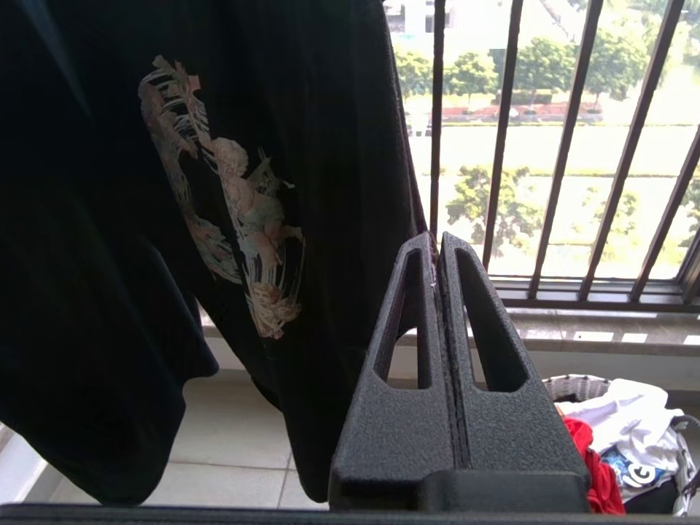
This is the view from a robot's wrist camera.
the point at (580, 193) depth value	97.5 centimetres.
estimated depth of the point at (16, 464)	117.9 centimetres.
depth reading for the point at (296, 499)	116.0 centimetres.
the point at (431, 42) observed depth	81.3 centimetres.
depth of the point at (590, 283)	108.8 centimetres.
estimated depth of the point at (631, 206)	98.0 centimetres.
